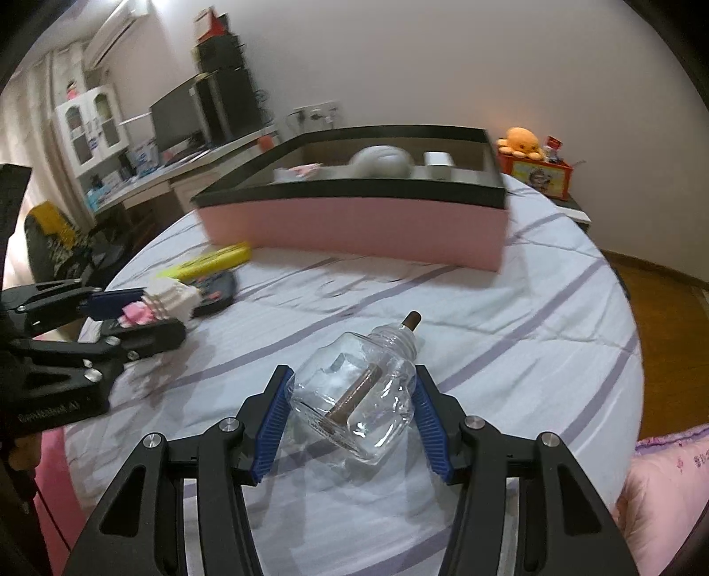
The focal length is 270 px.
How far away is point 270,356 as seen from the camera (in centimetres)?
14.6

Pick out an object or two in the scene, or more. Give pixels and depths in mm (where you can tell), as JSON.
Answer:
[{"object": "orange plush", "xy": [521, 142], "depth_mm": 773}, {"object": "wooden floor", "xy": [656, 310]}, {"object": "clear glass bottle", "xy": [359, 399]}]

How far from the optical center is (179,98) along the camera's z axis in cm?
97.9

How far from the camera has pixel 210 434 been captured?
67 millimetres

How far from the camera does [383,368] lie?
0.11 meters

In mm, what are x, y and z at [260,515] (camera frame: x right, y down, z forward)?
(-36, 86, 82)

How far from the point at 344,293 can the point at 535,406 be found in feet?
0.42

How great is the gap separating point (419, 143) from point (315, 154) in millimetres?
160

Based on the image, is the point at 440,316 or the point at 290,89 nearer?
the point at 440,316

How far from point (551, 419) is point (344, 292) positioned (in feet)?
0.45

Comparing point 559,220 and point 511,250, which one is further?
point 559,220

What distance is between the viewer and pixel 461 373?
0.12m

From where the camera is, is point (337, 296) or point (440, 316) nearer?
point (440, 316)

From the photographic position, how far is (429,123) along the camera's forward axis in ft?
3.32

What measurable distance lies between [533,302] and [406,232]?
9.4 centimetres

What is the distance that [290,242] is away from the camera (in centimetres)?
22.2

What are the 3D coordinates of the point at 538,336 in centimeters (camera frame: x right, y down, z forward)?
(10.2, 1.7, 12.1)

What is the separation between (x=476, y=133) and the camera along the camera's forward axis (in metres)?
0.28
